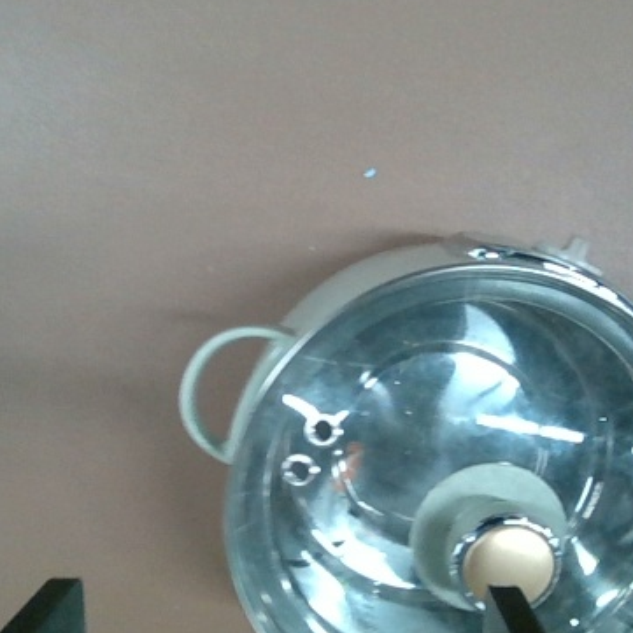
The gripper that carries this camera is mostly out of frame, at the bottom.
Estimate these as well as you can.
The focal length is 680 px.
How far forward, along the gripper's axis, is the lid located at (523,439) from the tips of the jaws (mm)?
roughly 240 millimetres

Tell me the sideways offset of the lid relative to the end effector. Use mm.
right by 126 millimetres

